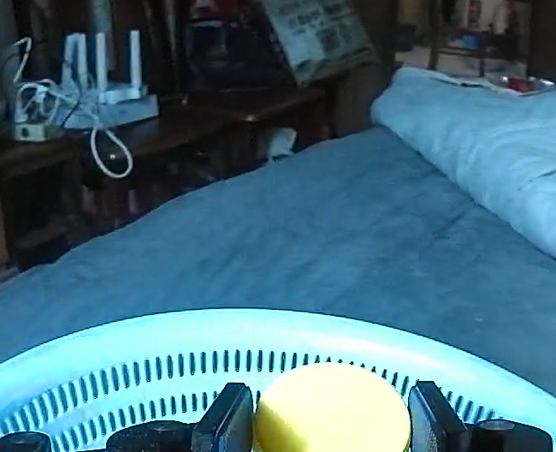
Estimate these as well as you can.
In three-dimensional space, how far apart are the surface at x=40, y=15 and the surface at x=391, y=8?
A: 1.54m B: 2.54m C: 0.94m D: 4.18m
A
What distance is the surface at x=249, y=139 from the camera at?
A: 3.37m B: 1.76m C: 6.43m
B
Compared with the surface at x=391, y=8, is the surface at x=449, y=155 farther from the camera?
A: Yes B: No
B
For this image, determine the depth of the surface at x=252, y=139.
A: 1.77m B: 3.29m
A
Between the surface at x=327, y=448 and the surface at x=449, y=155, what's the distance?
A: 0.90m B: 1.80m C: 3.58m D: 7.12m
A
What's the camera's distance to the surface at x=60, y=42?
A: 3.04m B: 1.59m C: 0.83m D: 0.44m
B
